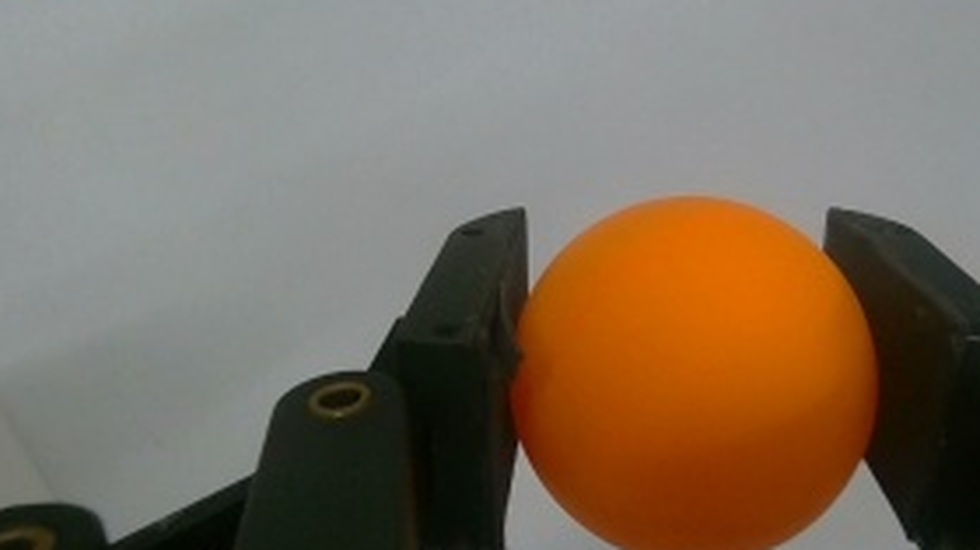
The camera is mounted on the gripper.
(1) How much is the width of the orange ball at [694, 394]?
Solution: Roughly 0.043 m.
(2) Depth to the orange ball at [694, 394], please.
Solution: 0.080 m or so.
